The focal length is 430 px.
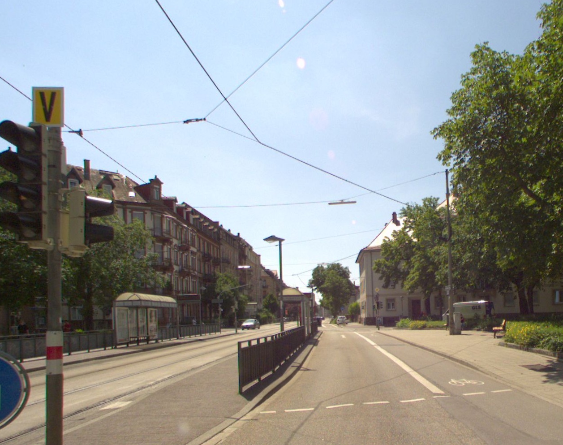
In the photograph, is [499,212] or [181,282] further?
[181,282]

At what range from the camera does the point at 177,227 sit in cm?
6747

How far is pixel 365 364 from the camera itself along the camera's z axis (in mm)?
12801

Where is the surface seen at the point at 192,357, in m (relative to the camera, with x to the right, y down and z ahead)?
(-3.46, 5.33, 17.93)

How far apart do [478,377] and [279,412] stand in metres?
5.48

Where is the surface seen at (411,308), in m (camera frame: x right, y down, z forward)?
(17.32, 10.93, 55.35)

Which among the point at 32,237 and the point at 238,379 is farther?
the point at 32,237

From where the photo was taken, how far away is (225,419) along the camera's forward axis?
639 centimetres

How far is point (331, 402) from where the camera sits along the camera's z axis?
289 inches

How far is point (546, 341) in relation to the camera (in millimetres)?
12193

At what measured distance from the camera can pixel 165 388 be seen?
884cm

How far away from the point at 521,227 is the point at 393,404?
7.18 meters

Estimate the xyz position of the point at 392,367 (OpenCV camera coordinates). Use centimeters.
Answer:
(320, 411, 1194)

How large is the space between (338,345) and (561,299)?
1287 inches

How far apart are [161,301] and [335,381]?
1900 cm

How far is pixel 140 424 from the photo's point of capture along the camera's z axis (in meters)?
6.28

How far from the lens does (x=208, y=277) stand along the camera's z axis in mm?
77059

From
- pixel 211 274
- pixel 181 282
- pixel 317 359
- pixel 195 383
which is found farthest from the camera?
pixel 211 274

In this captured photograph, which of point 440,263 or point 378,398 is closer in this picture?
point 378,398

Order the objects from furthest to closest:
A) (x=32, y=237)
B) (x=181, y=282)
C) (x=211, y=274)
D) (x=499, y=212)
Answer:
(x=211, y=274) → (x=181, y=282) → (x=32, y=237) → (x=499, y=212)

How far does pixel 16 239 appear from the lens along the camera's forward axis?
3143cm

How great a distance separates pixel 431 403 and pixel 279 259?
8.45 meters

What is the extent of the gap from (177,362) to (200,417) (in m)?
9.68
